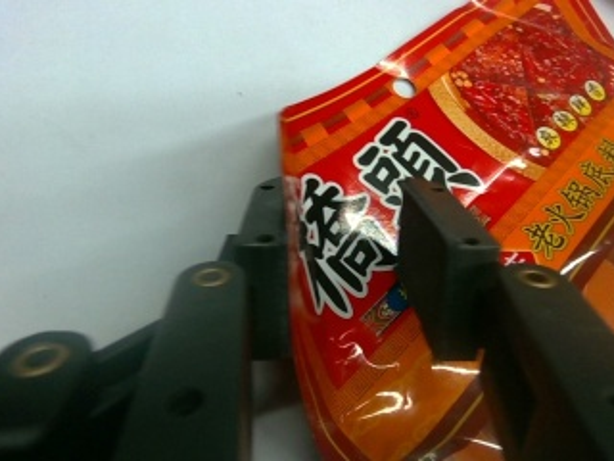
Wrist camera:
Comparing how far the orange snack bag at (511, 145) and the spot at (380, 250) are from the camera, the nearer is the spot at (380, 250).
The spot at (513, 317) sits 64 millimeters from the camera.
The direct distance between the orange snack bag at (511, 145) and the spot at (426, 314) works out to 74 millimeters.
